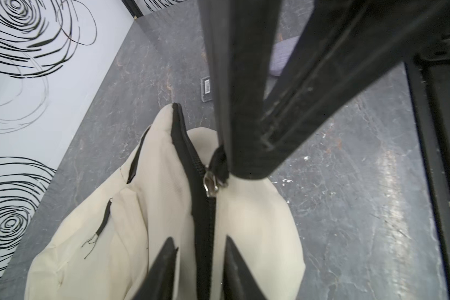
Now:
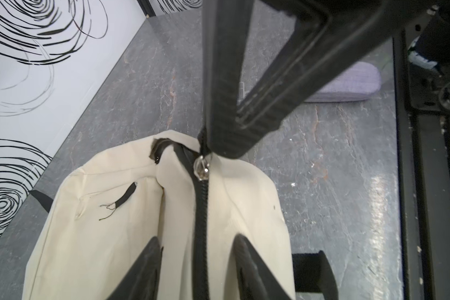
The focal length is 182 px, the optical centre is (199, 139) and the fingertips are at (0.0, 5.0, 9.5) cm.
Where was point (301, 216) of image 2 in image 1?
[319, 189]
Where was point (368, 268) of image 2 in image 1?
[398, 231]
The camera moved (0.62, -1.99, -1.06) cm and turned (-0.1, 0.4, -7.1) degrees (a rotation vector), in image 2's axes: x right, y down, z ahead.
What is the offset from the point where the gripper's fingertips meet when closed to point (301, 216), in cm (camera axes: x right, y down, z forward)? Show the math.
In image 1: (319, 189)
Lens distortion: small, but non-square pixels can throw off triangulation
Depth by eye ≈ 24.8 cm
Right of the camera ≈ 13.9 cm
Down from the camera ≈ 9.8 cm
Offset = (right, down, depth) - fingertips = (13.9, 9.8, 24.8) - (0.0, 5.0, 9.5) = (13.9, 4.8, 15.3) cm
Between the fingers? no
